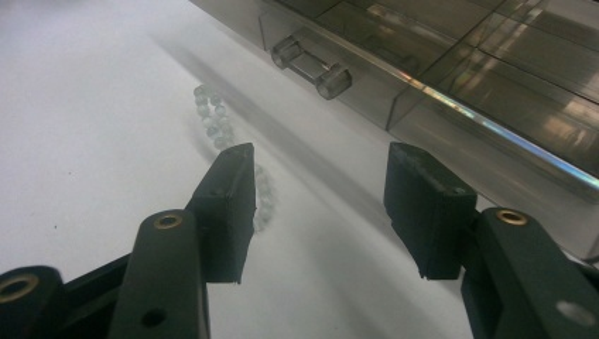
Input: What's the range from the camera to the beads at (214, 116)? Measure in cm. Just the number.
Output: 16.3
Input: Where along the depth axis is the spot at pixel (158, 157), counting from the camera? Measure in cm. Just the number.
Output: 15.6
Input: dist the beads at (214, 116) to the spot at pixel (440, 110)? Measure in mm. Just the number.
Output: 113
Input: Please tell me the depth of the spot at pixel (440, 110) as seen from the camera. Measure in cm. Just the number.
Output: 9.2
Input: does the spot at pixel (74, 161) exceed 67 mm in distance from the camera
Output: yep
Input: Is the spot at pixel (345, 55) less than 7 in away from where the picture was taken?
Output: yep
